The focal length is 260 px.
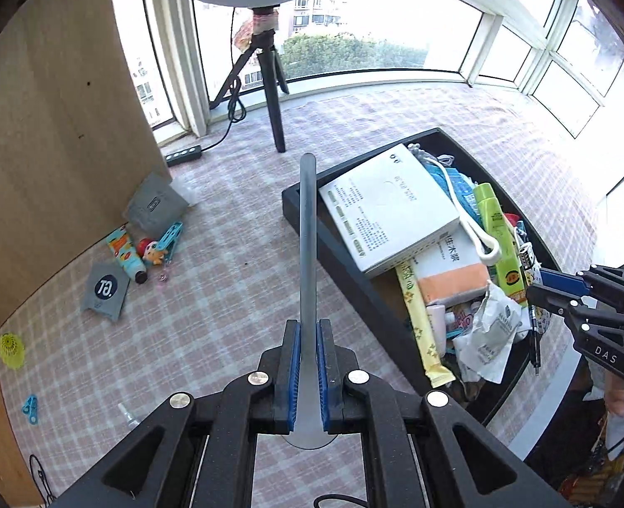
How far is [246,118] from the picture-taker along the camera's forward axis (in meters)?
0.406

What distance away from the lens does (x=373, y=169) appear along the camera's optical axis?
28.0 cm

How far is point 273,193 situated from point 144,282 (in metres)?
0.204

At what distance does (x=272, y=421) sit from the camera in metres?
0.061

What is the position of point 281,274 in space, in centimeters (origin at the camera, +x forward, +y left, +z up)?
(28.5, 3.5, -2.3)

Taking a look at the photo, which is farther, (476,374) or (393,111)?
(393,111)

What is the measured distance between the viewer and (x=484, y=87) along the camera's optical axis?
0.669 metres

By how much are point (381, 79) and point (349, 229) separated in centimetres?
48.0

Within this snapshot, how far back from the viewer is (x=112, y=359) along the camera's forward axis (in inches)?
8.60

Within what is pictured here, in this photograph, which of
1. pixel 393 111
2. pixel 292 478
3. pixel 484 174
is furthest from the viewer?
pixel 393 111

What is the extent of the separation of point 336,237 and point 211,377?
203 mm

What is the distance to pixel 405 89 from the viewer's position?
0.518 metres

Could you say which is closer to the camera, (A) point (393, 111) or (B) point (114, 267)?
(B) point (114, 267)

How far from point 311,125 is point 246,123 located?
11.5cm

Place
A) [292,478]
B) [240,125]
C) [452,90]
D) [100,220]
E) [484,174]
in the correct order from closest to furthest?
[292,478] → [100,220] → [484,174] → [240,125] → [452,90]

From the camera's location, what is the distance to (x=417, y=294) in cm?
24.0

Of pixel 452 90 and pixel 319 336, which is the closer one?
pixel 319 336

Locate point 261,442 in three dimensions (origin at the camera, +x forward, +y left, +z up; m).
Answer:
(0.204, 0.051, -0.190)

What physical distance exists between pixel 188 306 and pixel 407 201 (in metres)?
0.263

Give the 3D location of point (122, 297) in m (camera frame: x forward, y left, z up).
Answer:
(0.250, 0.235, -0.052)

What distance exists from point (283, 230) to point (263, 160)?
12.8 cm

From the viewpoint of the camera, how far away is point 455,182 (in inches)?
11.46

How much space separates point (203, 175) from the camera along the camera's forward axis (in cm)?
34.0
